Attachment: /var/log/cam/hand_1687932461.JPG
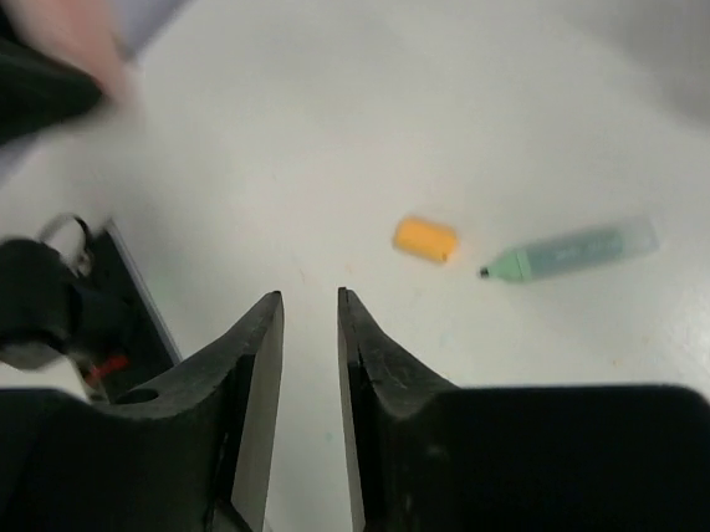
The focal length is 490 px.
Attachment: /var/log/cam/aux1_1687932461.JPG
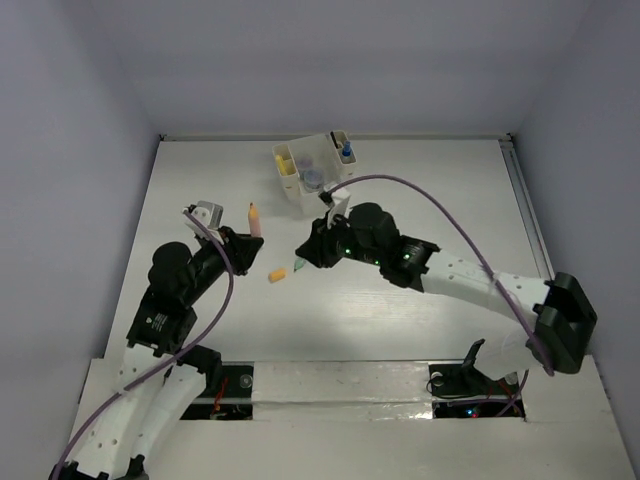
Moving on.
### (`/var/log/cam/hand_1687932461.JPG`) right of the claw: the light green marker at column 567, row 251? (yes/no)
yes

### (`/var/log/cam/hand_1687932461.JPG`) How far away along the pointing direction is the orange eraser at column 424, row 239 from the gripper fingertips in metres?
about 0.14 m

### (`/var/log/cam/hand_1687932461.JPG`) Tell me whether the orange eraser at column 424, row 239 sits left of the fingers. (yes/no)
no

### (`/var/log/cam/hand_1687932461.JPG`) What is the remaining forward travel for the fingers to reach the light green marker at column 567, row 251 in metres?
about 0.11 m

